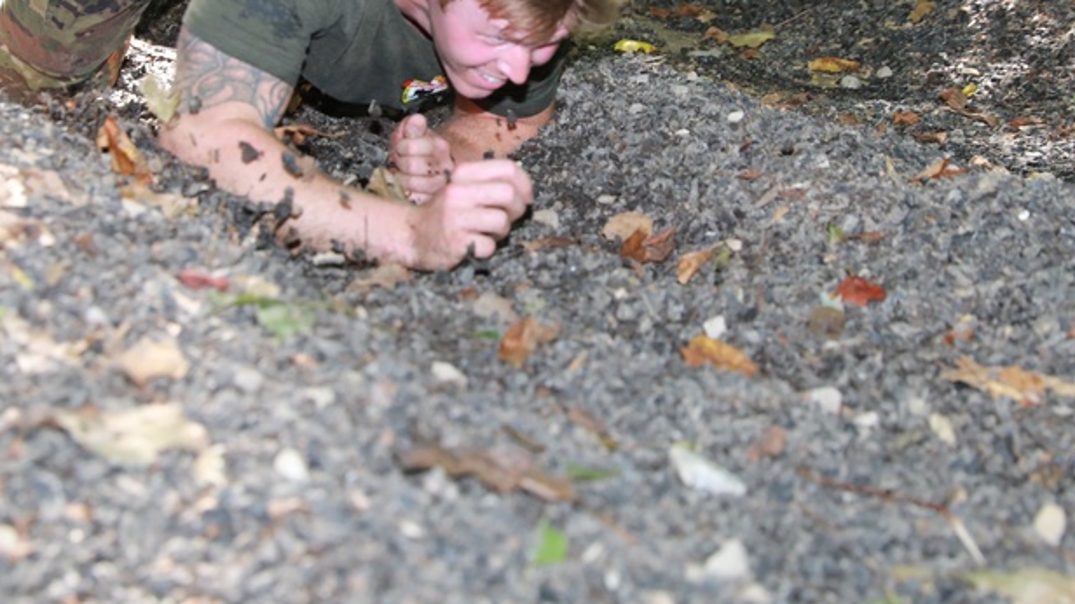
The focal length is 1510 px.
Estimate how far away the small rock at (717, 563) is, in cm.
226.2
